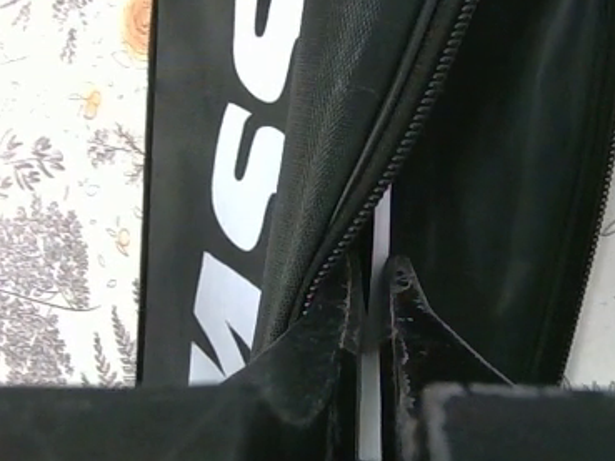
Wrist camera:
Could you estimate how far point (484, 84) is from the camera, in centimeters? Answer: 16.3 cm.
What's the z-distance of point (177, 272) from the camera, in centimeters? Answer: 26.1 cm.
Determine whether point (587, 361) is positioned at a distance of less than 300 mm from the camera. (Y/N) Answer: Y.
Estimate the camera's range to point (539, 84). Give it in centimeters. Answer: 15.8 cm.
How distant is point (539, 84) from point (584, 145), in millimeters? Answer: 19 mm.
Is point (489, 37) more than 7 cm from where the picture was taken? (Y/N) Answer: Y.
